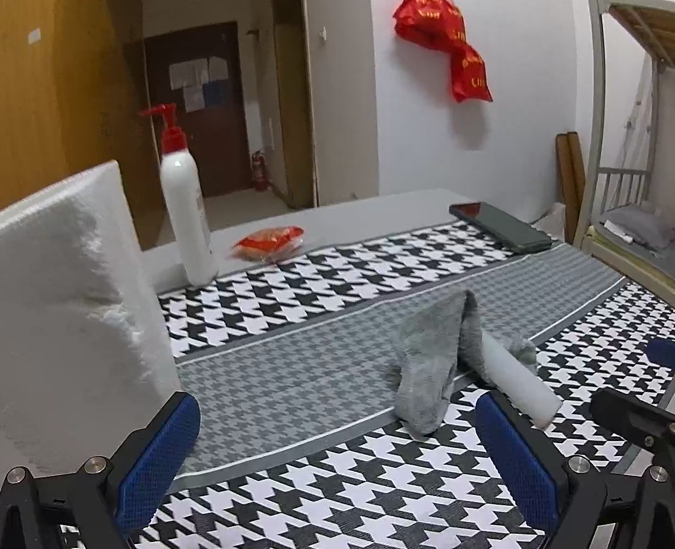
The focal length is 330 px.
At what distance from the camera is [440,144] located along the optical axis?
1.413 meters

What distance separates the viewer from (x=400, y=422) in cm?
18.7

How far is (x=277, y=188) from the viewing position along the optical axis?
10.733 feet

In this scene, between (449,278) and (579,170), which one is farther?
(579,170)

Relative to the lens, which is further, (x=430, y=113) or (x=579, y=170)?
(x=579, y=170)

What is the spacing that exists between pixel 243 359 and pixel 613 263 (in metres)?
1.436

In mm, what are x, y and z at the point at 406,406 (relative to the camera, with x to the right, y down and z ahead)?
(41, 76, 181)

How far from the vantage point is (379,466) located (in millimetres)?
162

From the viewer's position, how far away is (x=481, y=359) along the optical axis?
0.672ft

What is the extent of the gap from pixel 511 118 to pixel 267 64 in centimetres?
223.2

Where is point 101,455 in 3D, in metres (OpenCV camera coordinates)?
(-0.133, 0.099, 0.131)

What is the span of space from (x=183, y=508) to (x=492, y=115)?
1847mm

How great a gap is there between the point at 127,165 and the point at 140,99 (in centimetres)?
114.6

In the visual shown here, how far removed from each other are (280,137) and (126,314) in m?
2.905

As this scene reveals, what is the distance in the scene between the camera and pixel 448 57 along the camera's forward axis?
4.002 ft

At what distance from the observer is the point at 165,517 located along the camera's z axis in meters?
0.129

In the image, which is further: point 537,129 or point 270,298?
point 537,129

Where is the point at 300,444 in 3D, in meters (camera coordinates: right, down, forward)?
(-0.022, 0.100, 0.177)

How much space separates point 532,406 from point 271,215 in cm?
282.3

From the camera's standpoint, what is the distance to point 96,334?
11.4 centimetres

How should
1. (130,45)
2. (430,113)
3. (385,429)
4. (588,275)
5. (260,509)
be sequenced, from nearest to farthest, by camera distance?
(260,509)
(385,429)
(588,275)
(430,113)
(130,45)

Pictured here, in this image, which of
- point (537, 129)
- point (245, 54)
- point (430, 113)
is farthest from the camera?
point (245, 54)

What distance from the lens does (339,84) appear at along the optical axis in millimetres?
1481
